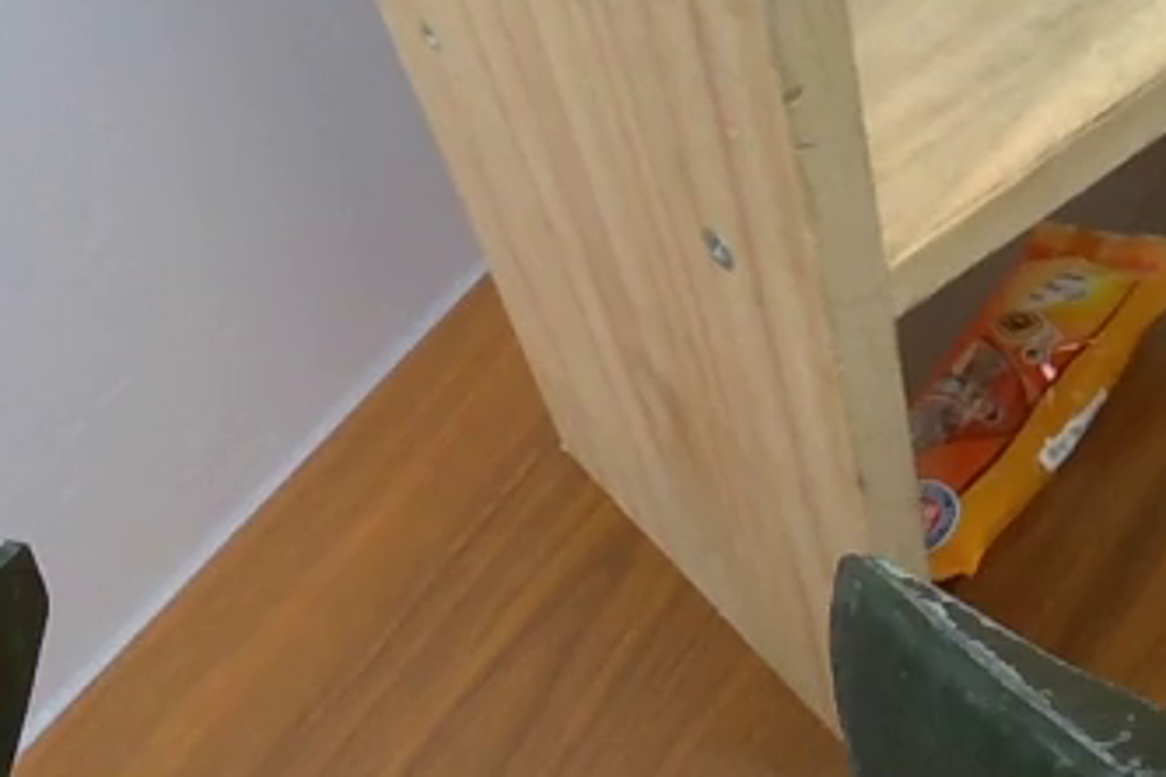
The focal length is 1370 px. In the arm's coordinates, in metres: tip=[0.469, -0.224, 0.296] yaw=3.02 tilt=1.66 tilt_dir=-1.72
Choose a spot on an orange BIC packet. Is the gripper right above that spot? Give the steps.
Orange BIC packet: pixel (1010, 404)
Where the gripper would land: below the image
Gap right in the image ≈ 0.104 m
Gap up in the image ≈ 0.227 m
Image right, in the arm's axes = (cos(yaw), sin(yaw)) = (cos(3.02), sin(3.02)) = (-0.993, 0.121)
Image up, in the arm's axes = (-sin(yaw), cos(yaw)) = (-0.121, -0.993)
Move = gap right · image right + gap up · image up = 0.104 · (-0.993, 0.121) + 0.227 · (-0.121, -0.993) = (-0.131, -0.213) m
New position = tip + move = (0.469, -0.224) + (-0.131, -0.213) = (0.338, -0.437) m
Distance to move = √((-0.131)² + (-0.213)²) = 0.250 m
Lined up (within 0.02 m)? 0.250 ≥ 0.02, so no
